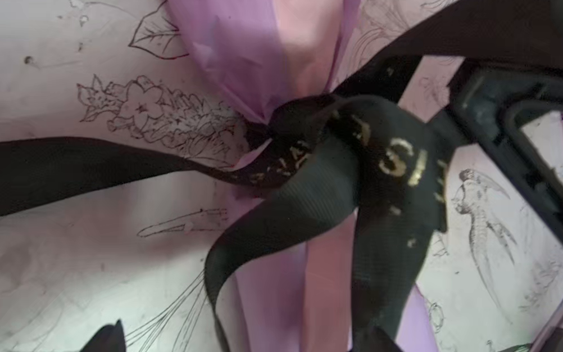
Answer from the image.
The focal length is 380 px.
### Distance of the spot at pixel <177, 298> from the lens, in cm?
~17 cm

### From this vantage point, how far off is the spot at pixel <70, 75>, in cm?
~14 cm

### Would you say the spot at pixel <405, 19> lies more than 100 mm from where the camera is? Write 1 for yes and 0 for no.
1

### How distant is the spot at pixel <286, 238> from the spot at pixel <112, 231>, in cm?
~8 cm

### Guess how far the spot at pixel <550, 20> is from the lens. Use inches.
~4 in

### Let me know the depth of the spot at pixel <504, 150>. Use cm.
~11 cm

